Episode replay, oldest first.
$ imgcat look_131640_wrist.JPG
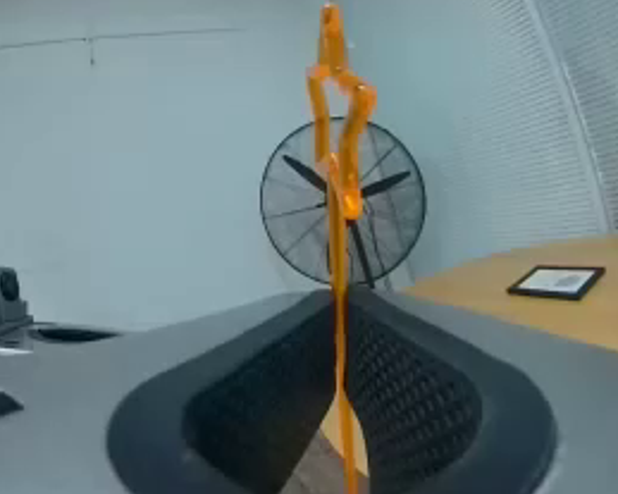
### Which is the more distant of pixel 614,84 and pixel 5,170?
Pixel 5,170.

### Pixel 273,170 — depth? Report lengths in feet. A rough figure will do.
5 feet.

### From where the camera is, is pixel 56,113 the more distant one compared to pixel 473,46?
Yes.

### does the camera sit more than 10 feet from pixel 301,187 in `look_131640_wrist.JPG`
No.

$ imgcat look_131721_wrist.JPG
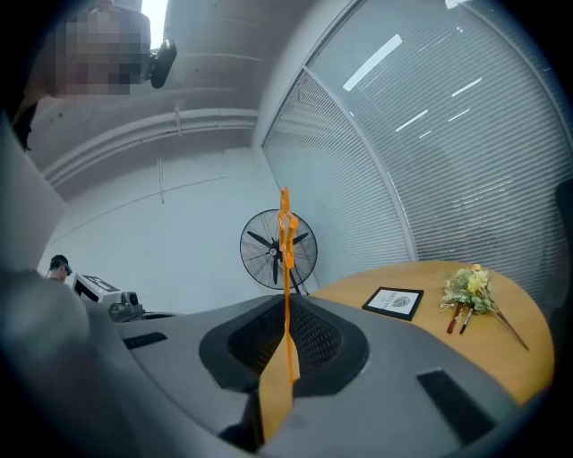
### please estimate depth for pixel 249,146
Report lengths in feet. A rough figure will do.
6 feet.

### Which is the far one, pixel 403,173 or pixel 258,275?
Pixel 258,275.

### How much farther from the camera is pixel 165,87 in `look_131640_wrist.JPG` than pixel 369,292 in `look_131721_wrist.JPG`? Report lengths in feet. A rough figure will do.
4 feet.

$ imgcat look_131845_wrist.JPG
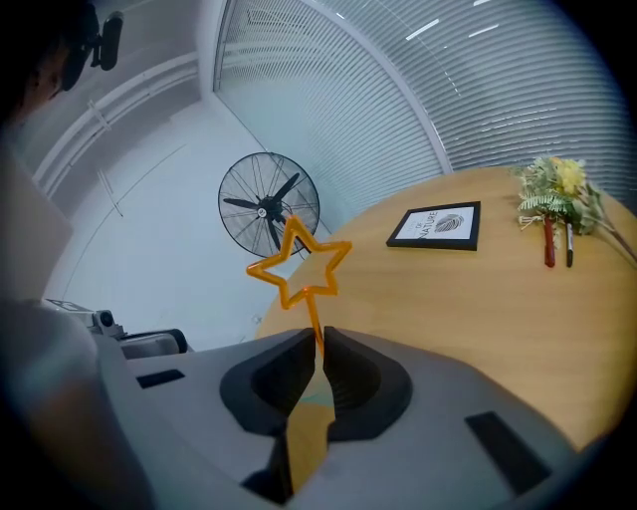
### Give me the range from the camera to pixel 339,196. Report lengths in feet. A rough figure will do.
3 feet.

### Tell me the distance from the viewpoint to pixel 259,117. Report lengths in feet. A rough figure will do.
3 feet.

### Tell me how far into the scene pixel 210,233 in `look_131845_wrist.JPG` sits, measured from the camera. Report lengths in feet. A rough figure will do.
4 feet.

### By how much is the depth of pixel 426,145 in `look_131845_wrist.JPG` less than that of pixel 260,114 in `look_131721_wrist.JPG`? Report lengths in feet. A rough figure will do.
3 feet.

